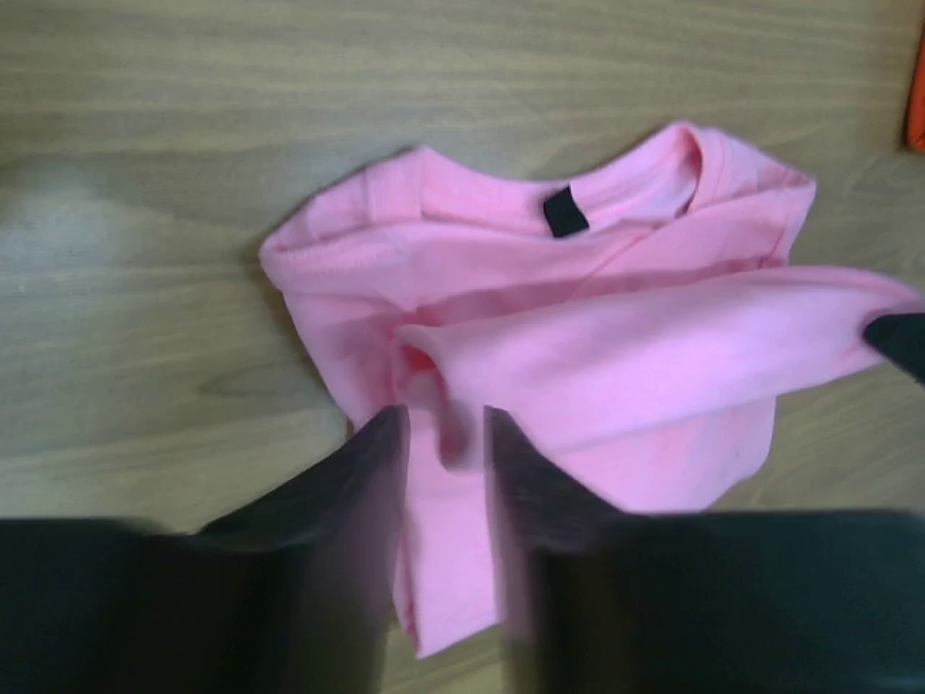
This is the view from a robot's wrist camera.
<question>Distance, please: fingertips to the pink cloth at <640, 339>. Answer in m. Round it. Answer in JSON.</question>
<answer>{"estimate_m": 0.10}</answer>
